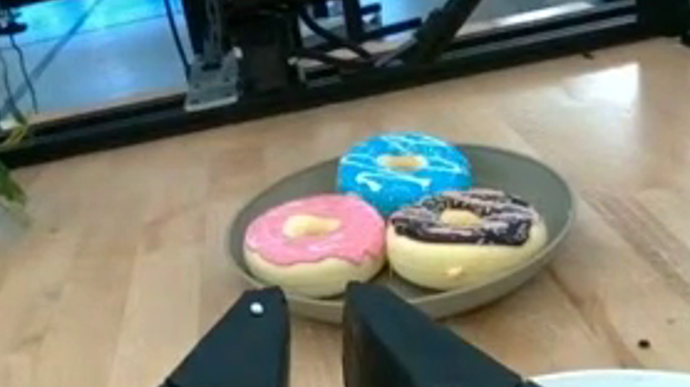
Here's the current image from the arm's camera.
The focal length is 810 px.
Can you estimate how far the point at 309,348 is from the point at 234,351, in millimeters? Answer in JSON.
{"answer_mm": 323}
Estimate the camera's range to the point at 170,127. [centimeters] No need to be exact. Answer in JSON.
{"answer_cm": 73}
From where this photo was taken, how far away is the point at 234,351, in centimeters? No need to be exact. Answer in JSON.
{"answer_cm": 8}
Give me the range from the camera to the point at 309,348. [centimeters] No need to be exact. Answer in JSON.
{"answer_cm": 40}
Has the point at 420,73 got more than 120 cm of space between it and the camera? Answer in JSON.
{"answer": false}
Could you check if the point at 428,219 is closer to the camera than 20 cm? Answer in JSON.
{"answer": false}
